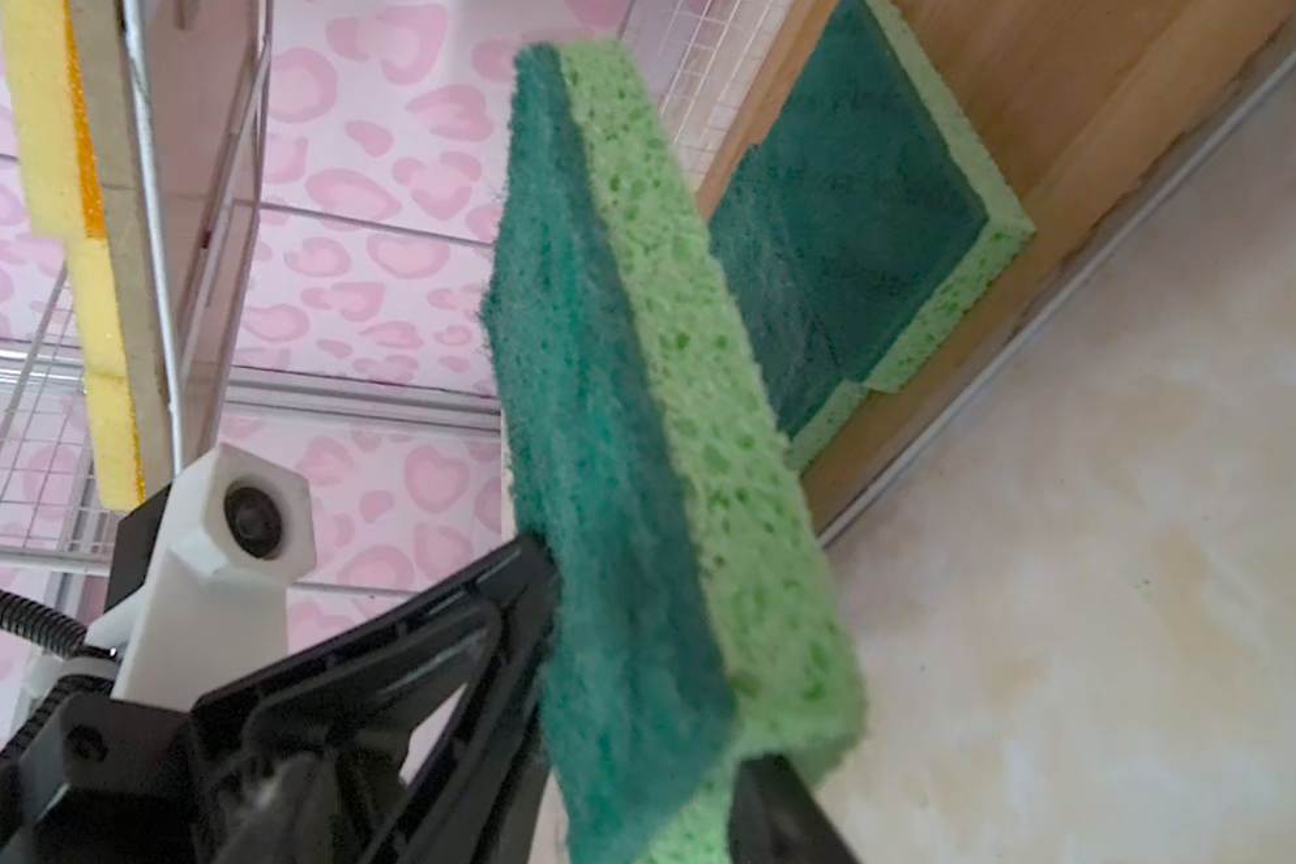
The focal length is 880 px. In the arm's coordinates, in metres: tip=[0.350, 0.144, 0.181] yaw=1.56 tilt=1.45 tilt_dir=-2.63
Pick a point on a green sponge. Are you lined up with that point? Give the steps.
Green sponge: pixel (702, 663)
Going straight down, the gripper lands at: (661, 810)
Offset right in the picture ≈ 0.016 m
Offset up in the picture ≈ 0.012 m
Picture right, in the arm's axes = (cos(yaw), sin(yaw)) = (cos(1.56), sin(1.56)) = (0.011, 1.000)
Picture up, in the arm's axes = (-sin(yaw), cos(yaw)) = (-1.000, 0.011)
Move = offset right × picture right + offset up × picture up = 0.016 × (0.011, 1.000) + 0.012 × (-1.000, 0.011) = (-0.012, 0.016) m
Goal = tip + move = (0.350, 0.144) + (-0.012, 0.016) = (0.338, 0.160) m
Length of the move = √((-0.012)² + 0.016²) = 0.02000 m
Lined up (within 0.02 m)? 0.02000 ≥ 0.02, so no
